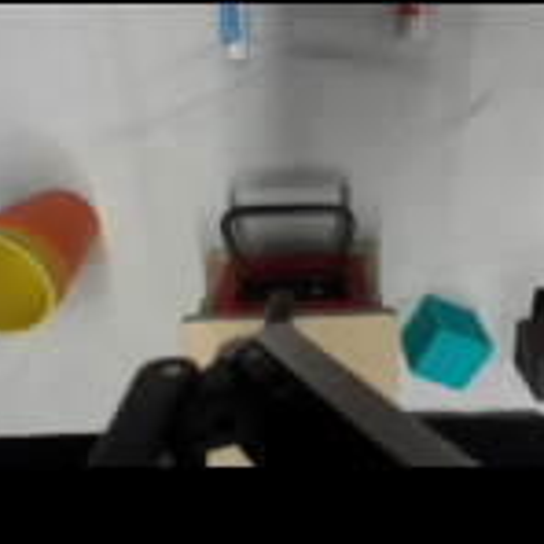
<question>What's the camera depth reading for the point at (237, 439) (cm)? Roughly is fine. Digits only.</question>
<answer>11</answer>
<question>How far is the point at (457, 402) from where the picture was taken (cm)? Roughly is fine. Digits only.</question>
<answer>49</answer>
<question>Say the depth of the point at (446, 152). I need it in cm. Roughly is fine. Digits only.</question>
<answer>35</answer>
